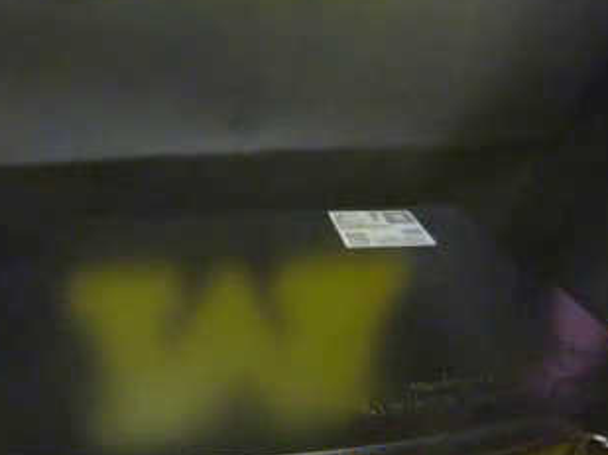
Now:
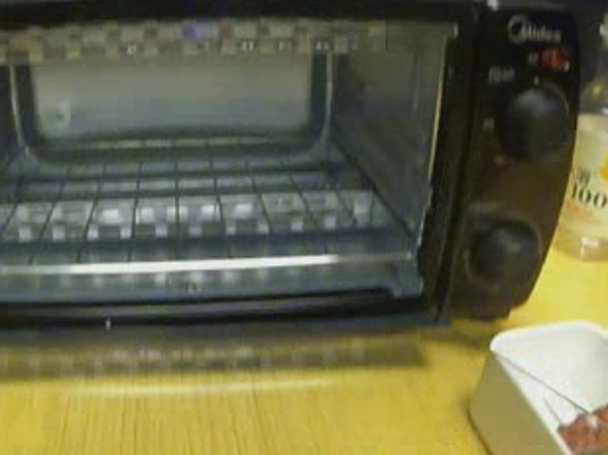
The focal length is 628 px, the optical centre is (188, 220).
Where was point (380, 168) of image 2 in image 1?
out of view
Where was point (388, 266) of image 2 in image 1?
out of view
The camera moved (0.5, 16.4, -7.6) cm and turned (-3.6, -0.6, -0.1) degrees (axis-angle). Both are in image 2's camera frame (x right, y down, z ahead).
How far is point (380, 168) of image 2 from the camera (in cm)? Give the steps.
Match in image 1: out of view, so can't triangulate
Depth ≈ 34.8 cm
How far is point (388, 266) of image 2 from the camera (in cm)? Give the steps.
Match in image 1: out of view, so can't triangulate
Depth ≈ 30.6 cm
